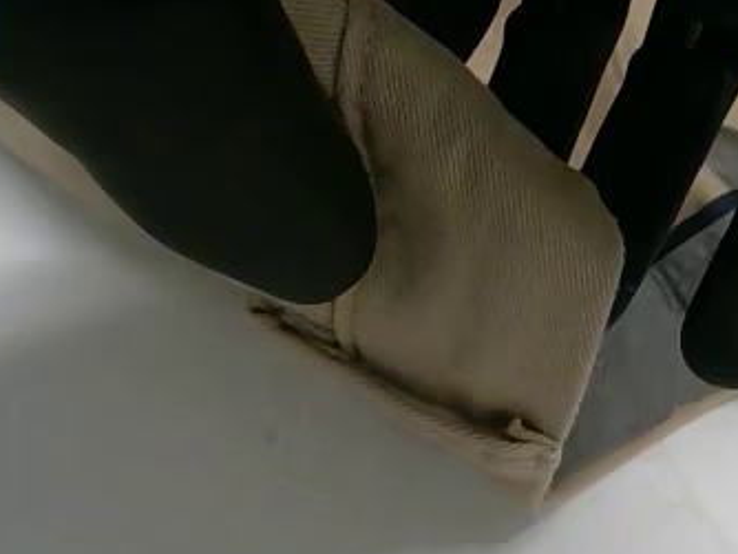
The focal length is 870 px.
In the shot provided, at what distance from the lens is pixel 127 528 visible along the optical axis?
0.477ft

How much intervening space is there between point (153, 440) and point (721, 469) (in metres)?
0.153

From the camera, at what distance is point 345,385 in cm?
18.2

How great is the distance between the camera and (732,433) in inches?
9.31

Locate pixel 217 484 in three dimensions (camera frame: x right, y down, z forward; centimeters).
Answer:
(-2.7, 3.7, 15.7)

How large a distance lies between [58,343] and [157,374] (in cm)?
1.8

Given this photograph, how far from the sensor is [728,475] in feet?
0.740

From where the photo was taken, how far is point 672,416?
225mm

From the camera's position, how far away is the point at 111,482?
0.148 m

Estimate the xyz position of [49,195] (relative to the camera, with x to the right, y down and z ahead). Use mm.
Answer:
(-60, -15, 175)

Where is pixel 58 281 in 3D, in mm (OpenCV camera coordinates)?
(-56, 1, 166)

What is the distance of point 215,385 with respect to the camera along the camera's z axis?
168mm

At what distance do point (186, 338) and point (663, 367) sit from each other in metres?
0.127

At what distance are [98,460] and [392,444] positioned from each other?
0.191 feet

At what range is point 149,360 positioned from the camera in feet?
0.541

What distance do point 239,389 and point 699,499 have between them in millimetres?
125

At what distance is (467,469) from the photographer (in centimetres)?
18.4
